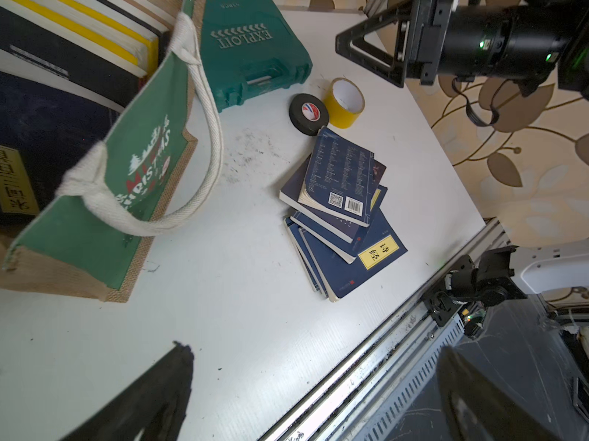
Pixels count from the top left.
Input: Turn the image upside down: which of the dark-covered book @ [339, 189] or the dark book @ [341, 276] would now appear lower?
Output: the dark-covered book
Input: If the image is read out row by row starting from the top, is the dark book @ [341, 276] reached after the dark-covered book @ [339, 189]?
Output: yes
